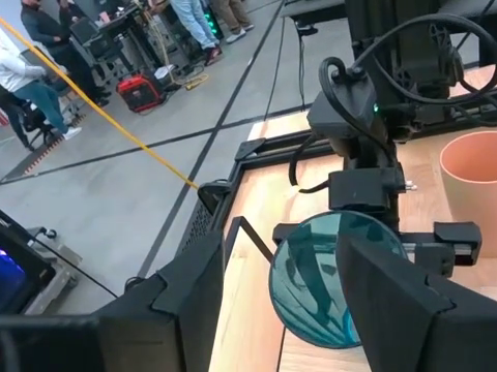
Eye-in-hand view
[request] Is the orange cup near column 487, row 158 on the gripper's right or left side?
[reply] That's right.
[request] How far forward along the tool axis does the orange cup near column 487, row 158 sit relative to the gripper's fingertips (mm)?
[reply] 257 millimetres along the approach axis.
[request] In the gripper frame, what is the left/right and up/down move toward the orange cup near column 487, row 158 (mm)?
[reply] It's 247 millimetres to the right and 36 millimetres down in the gripper's frame.
